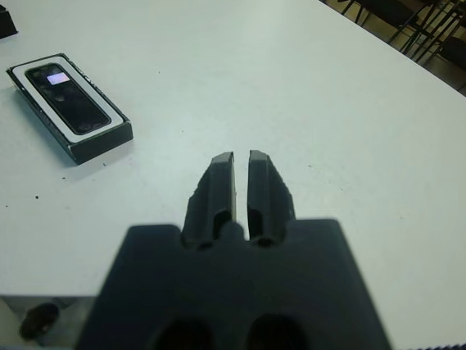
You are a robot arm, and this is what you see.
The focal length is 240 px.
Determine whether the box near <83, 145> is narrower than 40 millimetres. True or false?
false
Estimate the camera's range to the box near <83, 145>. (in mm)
182
